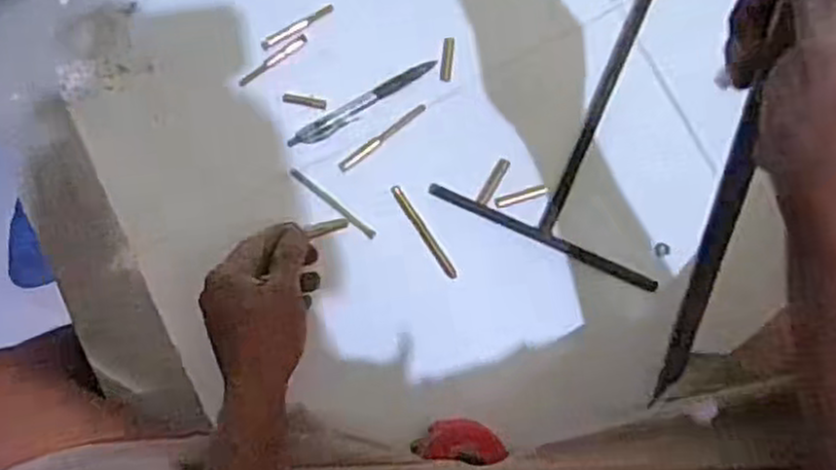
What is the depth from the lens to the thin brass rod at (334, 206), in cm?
61.8
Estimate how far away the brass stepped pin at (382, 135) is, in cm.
62.4
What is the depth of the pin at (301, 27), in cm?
63.7
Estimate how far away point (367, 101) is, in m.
0.617
